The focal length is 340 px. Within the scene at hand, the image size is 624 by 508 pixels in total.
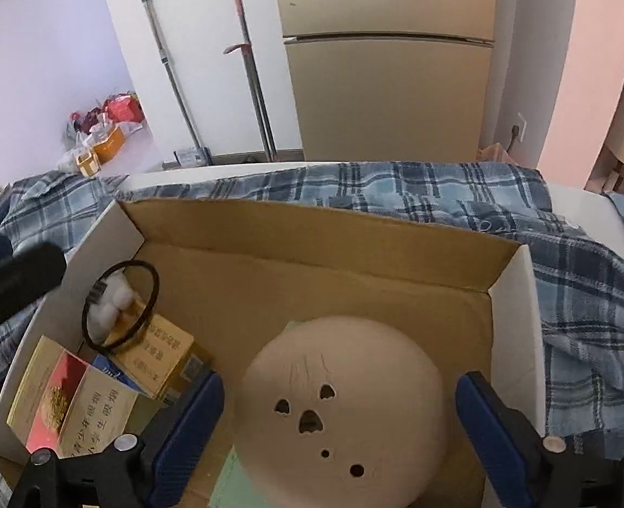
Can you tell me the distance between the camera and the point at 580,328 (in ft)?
0.428

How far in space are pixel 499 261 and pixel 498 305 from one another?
22 millimetres

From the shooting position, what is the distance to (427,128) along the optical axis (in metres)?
0.847

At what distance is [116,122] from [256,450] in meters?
2.909

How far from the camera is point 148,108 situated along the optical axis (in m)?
1.472

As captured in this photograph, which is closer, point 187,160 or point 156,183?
point 156,183

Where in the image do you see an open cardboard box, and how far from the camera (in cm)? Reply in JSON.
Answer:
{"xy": [316, 258], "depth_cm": 18.2}

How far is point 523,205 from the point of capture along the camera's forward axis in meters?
0.210

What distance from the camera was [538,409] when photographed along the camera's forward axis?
0.084 m

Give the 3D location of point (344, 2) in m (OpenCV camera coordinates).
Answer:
(0.062, -0.603, 0.632)

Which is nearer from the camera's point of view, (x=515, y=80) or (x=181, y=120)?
(x=515, y=80)

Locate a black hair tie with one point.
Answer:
(118, 304)

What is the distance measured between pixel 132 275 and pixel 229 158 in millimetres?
1587

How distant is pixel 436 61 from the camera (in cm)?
69.2

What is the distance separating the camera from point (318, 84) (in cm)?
81.1

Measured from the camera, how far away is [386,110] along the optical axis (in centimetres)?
83.3

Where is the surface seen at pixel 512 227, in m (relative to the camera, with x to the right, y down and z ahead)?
(0.127, -0.019, 0.187)

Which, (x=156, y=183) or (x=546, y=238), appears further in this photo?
(x=156, y=183)

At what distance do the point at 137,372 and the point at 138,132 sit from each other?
9.057 ft

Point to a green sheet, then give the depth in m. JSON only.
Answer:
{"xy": [229, 491], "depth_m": 0.112}
